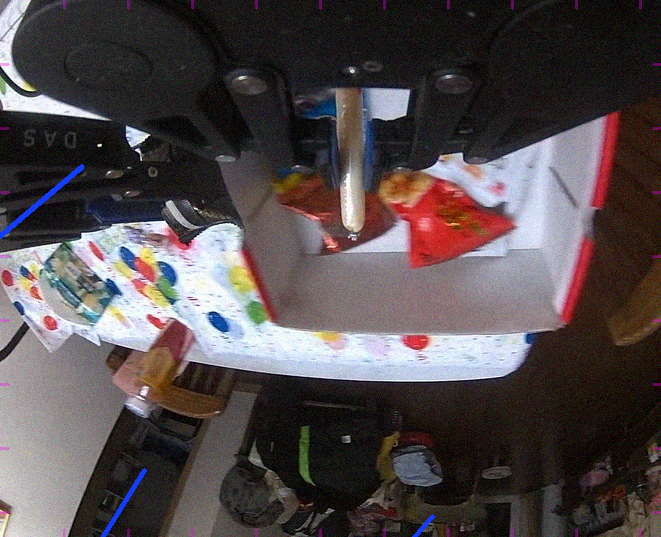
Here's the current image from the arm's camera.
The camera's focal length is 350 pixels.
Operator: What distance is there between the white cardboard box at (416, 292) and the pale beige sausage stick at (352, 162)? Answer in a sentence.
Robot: A string stretched from the white cardboard box at (416, 292) to the pale beige sausage stick at (352, 162) would measure 8.5 inches.
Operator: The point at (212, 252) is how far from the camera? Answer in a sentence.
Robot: The point at (212, 252) has a depth from the camera of 17.7 inches.
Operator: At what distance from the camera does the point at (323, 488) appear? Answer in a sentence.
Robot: Along the camera's viewing axis, the point at (323, 488) is 66.1 inches out.
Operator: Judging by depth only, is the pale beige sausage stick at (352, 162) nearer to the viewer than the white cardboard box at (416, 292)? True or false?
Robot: true
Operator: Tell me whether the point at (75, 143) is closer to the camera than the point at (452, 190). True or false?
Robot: true
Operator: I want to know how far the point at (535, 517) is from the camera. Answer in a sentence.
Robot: Looking through the camera, the point at (535, 517) is about 116.0 inches away.
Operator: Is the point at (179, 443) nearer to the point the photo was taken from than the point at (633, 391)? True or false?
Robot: false
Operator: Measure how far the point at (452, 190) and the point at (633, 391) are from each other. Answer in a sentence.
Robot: The point at (452, 190) and the point at (633, 391) are 100.6 inches apart.
